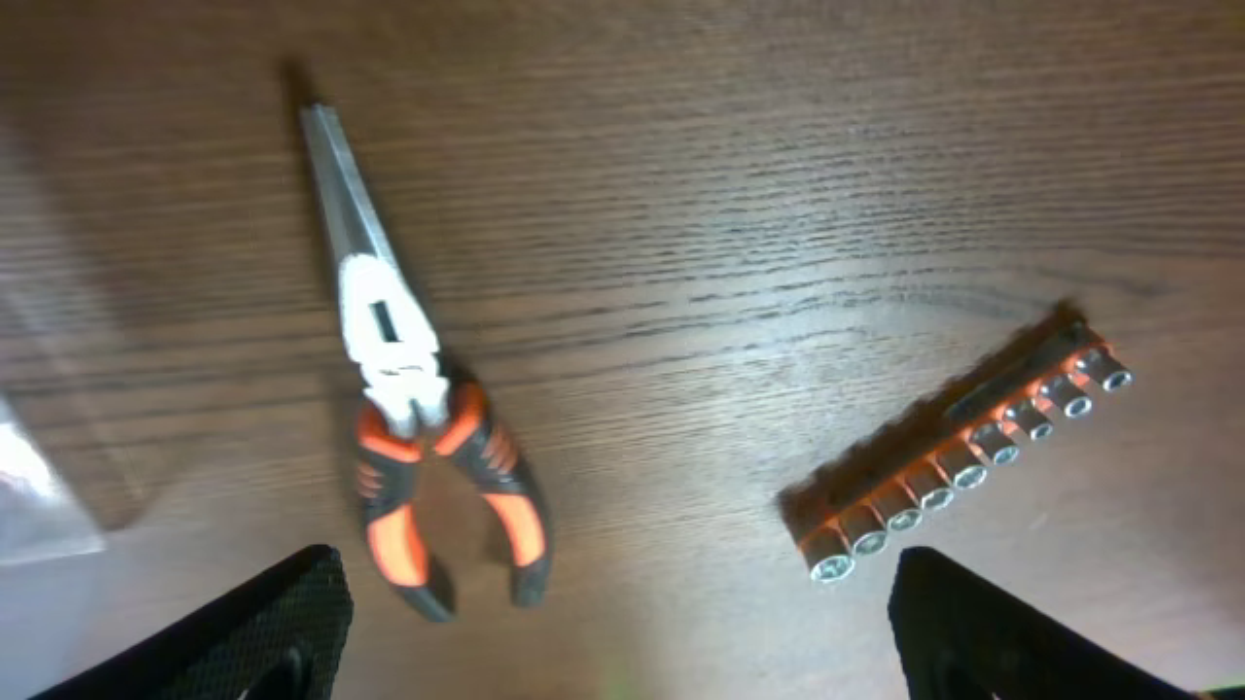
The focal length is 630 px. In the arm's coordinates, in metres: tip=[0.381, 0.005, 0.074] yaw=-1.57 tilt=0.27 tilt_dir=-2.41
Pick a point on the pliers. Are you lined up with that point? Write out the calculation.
Pliers: pixel (421, 399)
Where the gripper would land: (559, 296)
Offset right in the picture: about -0.037 m
Offset up in the picture: about -0.018 m
Picture right, in the arm's axes = (cos(yaw), sin(yaw)) = (cos(-1.57), sin(-1.57)) = (0.001, -1.000)
Picture up, in the arm's axes = (-sin(yaw), cos(yaw)) = (1.000, 0.001)
Move = offset right * picture right + offset up * picture up = -0.037 * (0.001, -1.000) + (-0.018) * (1.000, 0.001) = (-0.018, 0.037) m
Target = tip + move = (0.381, 0.005) + (-0.018, 0.037) = (0.363, 0.042) m
Distance to move = sqrt((-0.018)^2 + 0.037^2) = 0.041 m
Lined up (within 0.02 m)? 0.041 >= 0.02, so no
